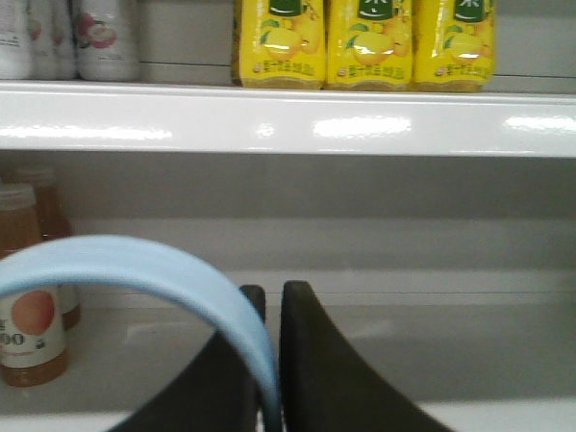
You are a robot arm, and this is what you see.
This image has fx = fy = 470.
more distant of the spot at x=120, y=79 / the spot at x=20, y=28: the spot at x=120, y=79
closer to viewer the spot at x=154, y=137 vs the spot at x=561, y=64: the spot at x=154, y=137
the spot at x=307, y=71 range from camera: 322 millimetres
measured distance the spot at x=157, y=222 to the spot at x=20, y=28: 296 millimetres
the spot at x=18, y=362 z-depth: 478 millimetres
